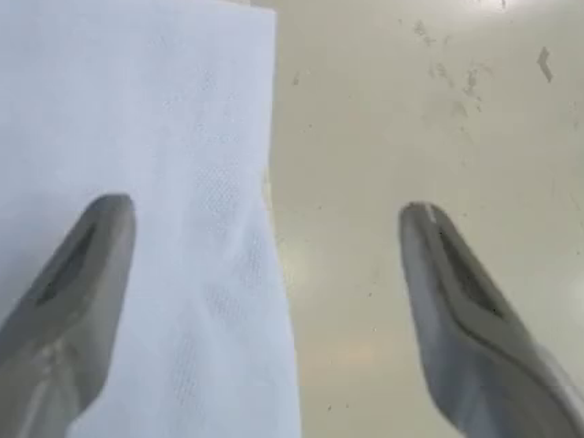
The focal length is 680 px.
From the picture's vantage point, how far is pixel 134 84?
6.22 inches

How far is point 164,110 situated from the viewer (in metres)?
0.17

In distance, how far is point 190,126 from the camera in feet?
0.57

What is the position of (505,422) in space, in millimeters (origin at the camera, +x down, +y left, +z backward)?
(21, -22, -75)

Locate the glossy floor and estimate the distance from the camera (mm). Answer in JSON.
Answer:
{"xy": [460, 7], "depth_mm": 1024}

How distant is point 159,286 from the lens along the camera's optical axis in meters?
0.16

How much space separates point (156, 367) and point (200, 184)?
4.7 centimetres

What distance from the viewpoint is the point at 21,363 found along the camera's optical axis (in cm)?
7.5

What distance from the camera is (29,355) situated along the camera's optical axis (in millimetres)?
76

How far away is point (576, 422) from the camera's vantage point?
2.89 inches

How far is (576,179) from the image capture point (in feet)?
4.07

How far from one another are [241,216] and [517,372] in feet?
0.39

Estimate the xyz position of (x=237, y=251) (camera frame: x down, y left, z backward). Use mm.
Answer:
(9, 15, -190)
